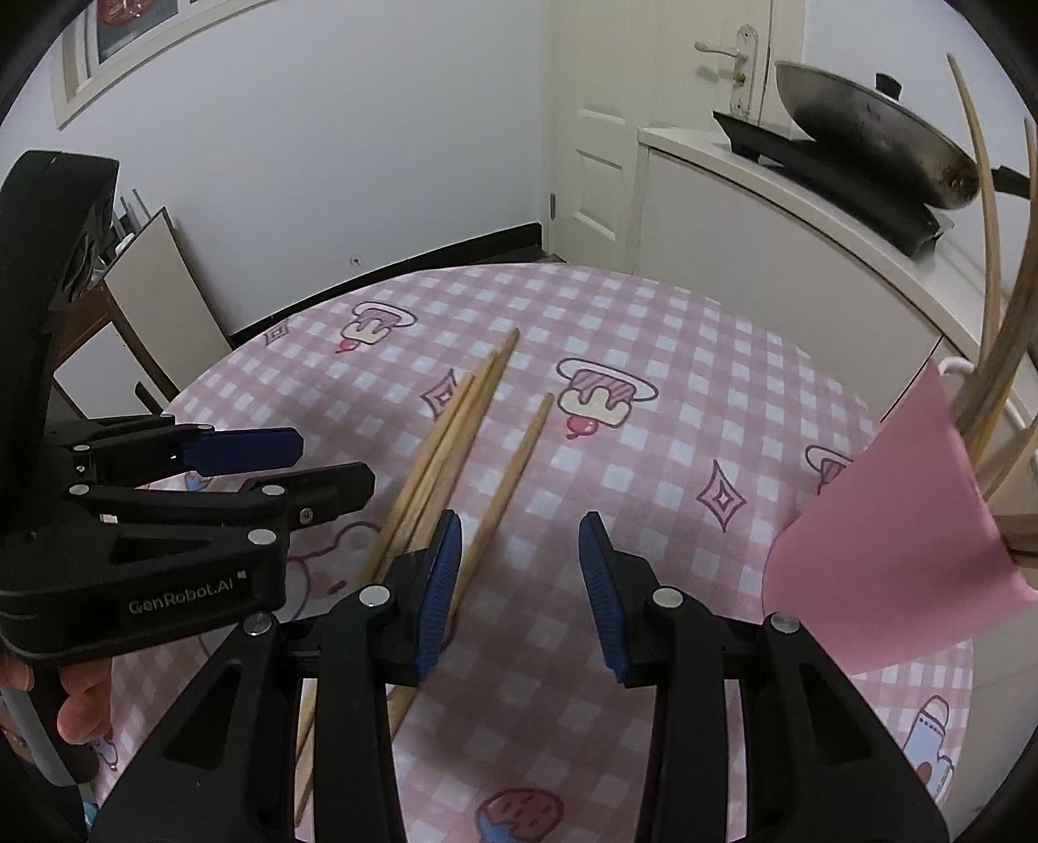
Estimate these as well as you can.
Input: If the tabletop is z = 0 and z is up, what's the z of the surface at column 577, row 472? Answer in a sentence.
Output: Relative to the tabletop, the height of the surface at column 577, row 472 is 0.000 meters.
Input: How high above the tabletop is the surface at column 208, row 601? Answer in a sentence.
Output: Relative to the tabletop, the height of the surface at column 208, row 601 is 0.086 meters.
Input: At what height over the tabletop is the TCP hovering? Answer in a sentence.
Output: The fingertips are 0.027 meters off the tabletop.
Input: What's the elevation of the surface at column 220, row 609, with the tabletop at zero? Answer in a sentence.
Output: The surface at column 220, row 609 is 0.082 meters above the tabletop.
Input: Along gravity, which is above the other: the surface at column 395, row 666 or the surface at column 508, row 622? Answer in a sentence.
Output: The one that's higher is the surface at column 395, row 666.
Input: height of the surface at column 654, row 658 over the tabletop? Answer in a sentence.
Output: Measured up from the tabletop, the surface at column 654, row 658 is at 0.075 meters.
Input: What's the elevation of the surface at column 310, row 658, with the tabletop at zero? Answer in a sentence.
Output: Measured up from the tabletop, the surface at column 310, row 658 is at 0.082 meters.
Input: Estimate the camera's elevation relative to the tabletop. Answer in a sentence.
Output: The camera is 0.152 meters above the tabletop.
